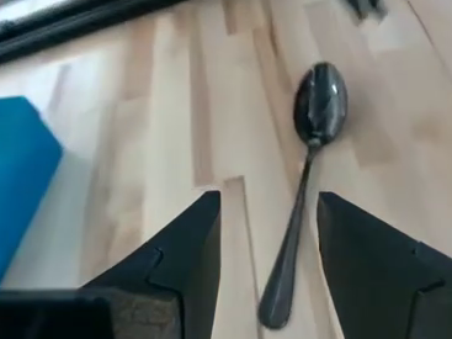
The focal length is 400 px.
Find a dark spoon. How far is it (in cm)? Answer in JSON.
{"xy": [304, 178], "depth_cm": 29.9}
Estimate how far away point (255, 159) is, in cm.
32.6
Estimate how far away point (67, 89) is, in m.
0.470
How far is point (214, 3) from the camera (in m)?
0.483
